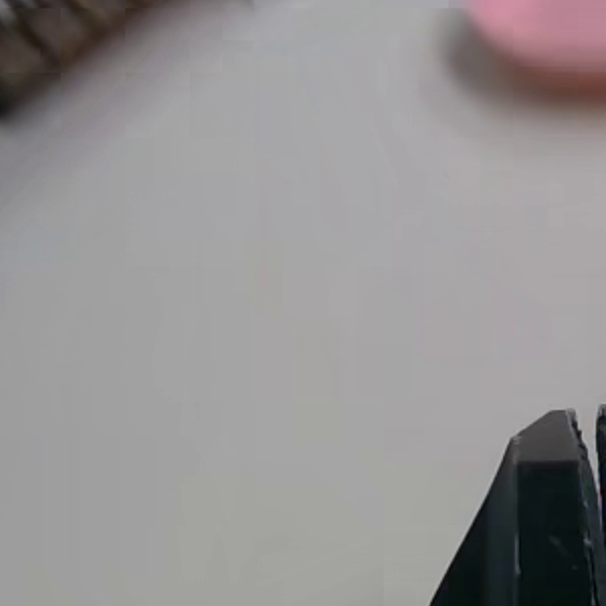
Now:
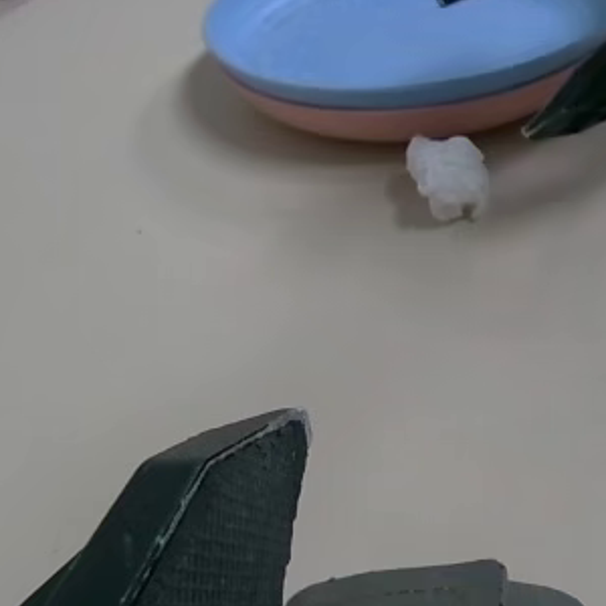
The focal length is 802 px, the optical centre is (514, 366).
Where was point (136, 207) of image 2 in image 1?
[416, 166]
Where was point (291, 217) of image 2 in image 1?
[566, 163]
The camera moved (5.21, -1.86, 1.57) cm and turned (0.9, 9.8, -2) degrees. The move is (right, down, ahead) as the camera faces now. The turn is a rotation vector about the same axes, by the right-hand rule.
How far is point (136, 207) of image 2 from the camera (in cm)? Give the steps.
Match in image 1: (416, 166)
Lens distortion: small
Without the rotation = (416, 166) rotated by (-0.9, -9.8, 2) degrees = (280, 167)
Disparity in x = 280 − 136 = 144 px
Pixels from centre = 280 − 514 = -234 px
Depth = (focal length × move right − pixels from centre × move ahead) / disparity = (802 × 5.21 − (-234) × 1.57) / 144 = (4178.42 − (-367.38)) / 144 = 4545.8 / 144 = 31.6 cm
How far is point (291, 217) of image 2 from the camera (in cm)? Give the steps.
Match in image 1: (566, 163)
Lens distortion: small
Without the rotation = (566, 163) rotated by (-0.9, -9.8, 2) degrees = (435, 175)
Disparity in x = 435 − 291 = 144 px
Pixels from centre = 435 − 514 = -79 px
Depth = (focal length × move right − pixels from centre × move ahead) / disparity = (802 × 5.21 − (-79) × 1.57) / 144 = (4178.42 − (-124.03)) / 144 = 4302.45 / 144 = 29.9 cm
